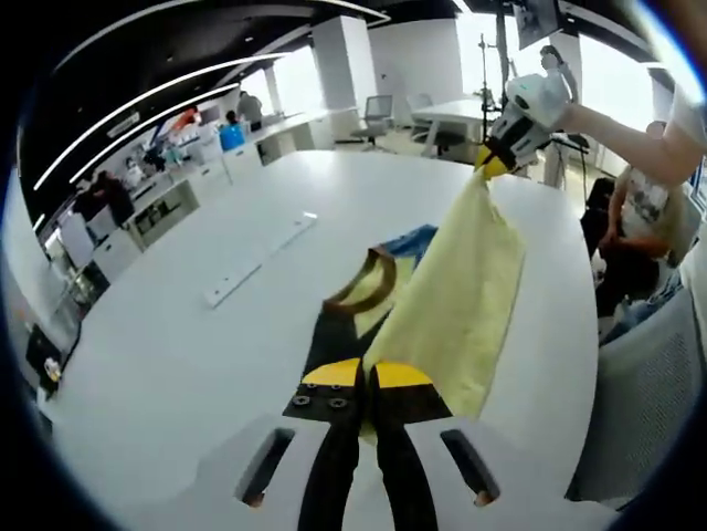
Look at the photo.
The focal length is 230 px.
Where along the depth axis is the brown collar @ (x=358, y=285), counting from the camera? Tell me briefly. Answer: Depth: 13.1 inches.
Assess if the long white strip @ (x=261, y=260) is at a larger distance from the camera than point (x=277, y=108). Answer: Nope.
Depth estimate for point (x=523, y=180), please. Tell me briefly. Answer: Point (x=523, y=180) sits about 21.4 inches away.
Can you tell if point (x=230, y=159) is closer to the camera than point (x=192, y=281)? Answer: Nope.
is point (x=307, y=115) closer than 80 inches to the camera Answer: Nope.
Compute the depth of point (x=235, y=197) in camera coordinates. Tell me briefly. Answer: 28.4 inches.
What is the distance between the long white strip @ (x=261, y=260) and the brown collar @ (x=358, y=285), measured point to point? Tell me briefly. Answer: 8.3 inches
